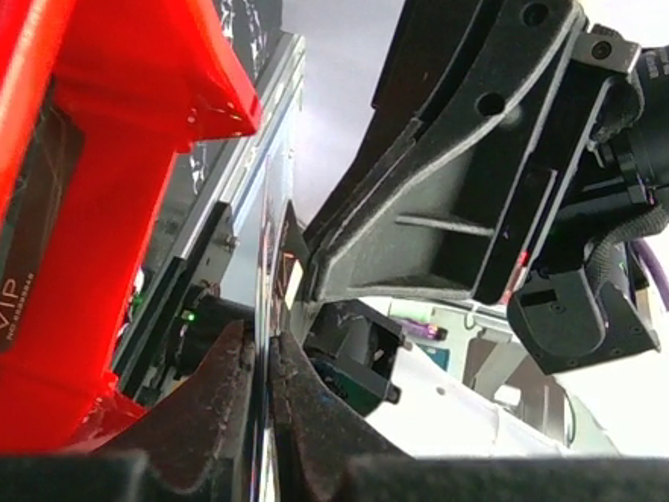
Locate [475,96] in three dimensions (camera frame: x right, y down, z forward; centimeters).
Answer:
(4.2, -4.7, 20.5)

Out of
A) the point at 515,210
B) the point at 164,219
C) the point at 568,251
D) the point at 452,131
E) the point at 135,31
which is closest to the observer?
the point at 135,31

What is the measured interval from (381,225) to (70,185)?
12.6 centimetres

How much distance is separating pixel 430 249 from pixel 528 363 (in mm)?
818

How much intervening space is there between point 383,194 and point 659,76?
157 mm

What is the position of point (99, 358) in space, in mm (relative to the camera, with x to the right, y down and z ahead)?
(-86, 40, 233)

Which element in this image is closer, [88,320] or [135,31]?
[135,31]

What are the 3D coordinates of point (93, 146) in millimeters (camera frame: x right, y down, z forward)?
(-92, -40, 244)

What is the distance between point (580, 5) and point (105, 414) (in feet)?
0.690

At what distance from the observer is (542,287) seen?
0.309 metres

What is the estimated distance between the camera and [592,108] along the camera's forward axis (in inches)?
8.98

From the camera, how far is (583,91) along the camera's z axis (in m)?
0.230

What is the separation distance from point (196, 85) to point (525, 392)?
2.990 feet

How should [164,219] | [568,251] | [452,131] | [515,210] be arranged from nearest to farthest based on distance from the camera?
[452,131], [515,210], [568,251], [164,219]

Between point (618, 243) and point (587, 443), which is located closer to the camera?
point (618, 243)

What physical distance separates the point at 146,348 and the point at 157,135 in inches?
8.33

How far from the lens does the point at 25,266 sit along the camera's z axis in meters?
0.224

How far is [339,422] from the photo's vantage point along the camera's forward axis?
88 mm

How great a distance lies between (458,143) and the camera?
0.198m

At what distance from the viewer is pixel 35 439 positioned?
221 mm

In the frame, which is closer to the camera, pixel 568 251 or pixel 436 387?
pixel 568 251

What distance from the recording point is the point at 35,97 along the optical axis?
0.303 ft

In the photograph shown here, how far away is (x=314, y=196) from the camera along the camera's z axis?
750 mm
